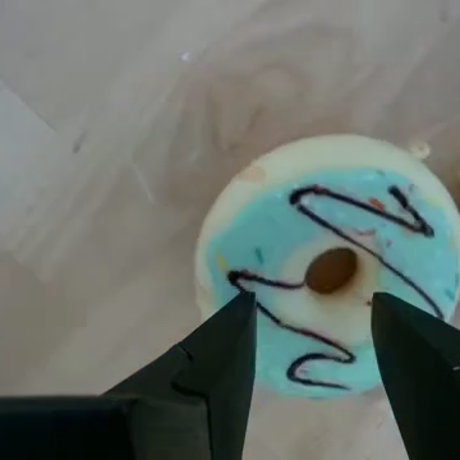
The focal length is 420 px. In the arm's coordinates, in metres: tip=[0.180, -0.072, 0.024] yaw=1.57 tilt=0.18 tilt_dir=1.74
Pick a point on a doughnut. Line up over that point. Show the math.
Doughnut: at (335, 228)
Going straight down, the gripper lands at: (301, 287)
Gap right in the image ≈ 0.010 m
Gap up in the image ≈ 0.018 m
Image right, in the arm's axes = (cos(yaw), sin(yaw)) = (cos(1.57), sin(1.57)) = (0.001, 1.000)
Image up, in the arm's axes = (-sin(yaw), cos(yaw)) = (-1.000, 0.001)
Move = gap right × image right + gap up × image up = 0.010 × (0.001, 1.000) + 0.018 × (-1.000, 0.001) = (-0.018, 0.010) m
Target = tip + move = (0.180, -0.072) + (-0.018, 0.010) = (0.162, -0.062) m
Length of the move = √((-0.018)² + 0.010²) = 0.021 m
Already lined up (within 0.02 m)? 0.021 ≥ 0.02, so no
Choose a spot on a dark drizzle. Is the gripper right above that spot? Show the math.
Dark drizzle: at (417, 224)
Going straight down, the gripper lands at: (301, 287)
Gap right in the image ≈ 0.034 m
Gap up in the image ≈ 0.018 m
Image right, in the arm's axes = (cos(yaw), sin(yaw)) = (cos(1.57), sin(1.57)) = (0.001, 1.000)
Image up, in the arm's axes = (-sin(yaw), cos(yaw)) = (-1.000, 0.001)
Move = gap right × image right + gap up × image up = 0.034 × (0.001, 1.000) + 0.018 × (-1.000, 0.001) = (-0.018, 0.034) m
Target = tip + move = (0.180, -0.072) + (-0.018, 0.034) = (0.162, -0.038) m
Length of the move = √((-0.018)² + 0.034²) = 0.038 m
Lined up (within 0.02 m)? 0.038 ≥ 0.02, so no
